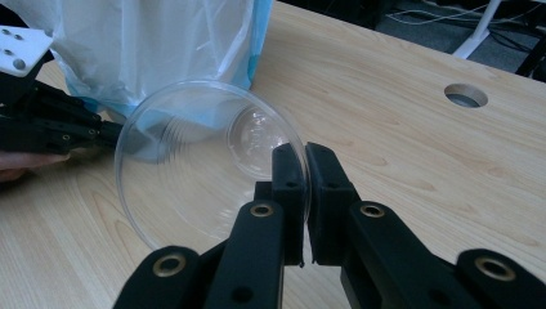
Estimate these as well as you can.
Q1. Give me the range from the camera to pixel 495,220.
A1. Roughly 0.25 m.

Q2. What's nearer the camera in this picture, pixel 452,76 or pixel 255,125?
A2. Pixel 255,125.

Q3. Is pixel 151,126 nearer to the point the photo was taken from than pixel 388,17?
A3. yes

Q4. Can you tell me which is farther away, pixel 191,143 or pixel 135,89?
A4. I think pixel 135,89.

